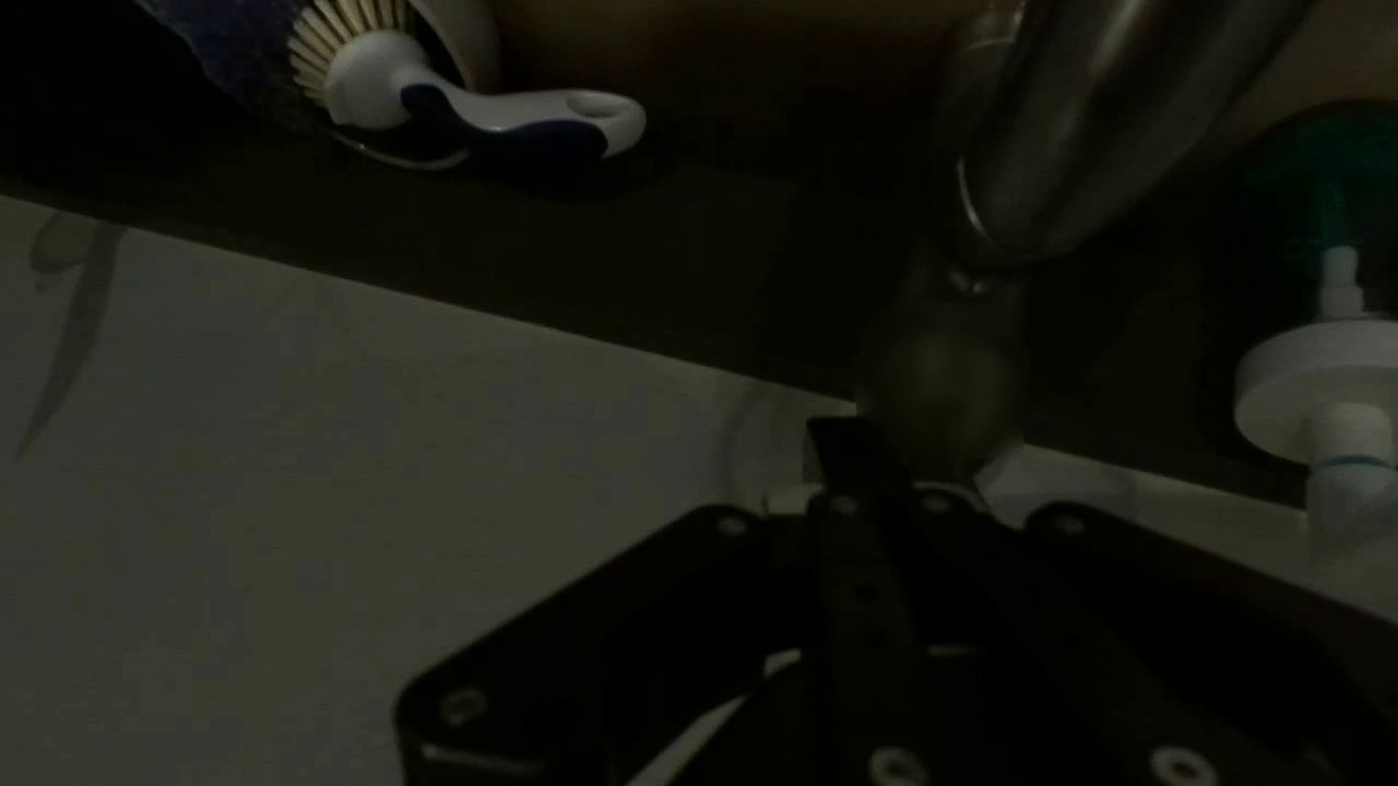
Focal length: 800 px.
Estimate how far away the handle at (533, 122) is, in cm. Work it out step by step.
Actual size ~ 10.9 cm
Endpoints: (401, 102), (639, 138)
Size in the image = sqrt((639 - 401)**2 + (138 - 102)**2) = 241 px
Depth = focal length * actual size / size in the image = 800 * 10.9 / 241 = 36.2 cm
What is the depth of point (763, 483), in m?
0.349
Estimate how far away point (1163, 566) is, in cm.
11.0
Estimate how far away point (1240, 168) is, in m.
0.309
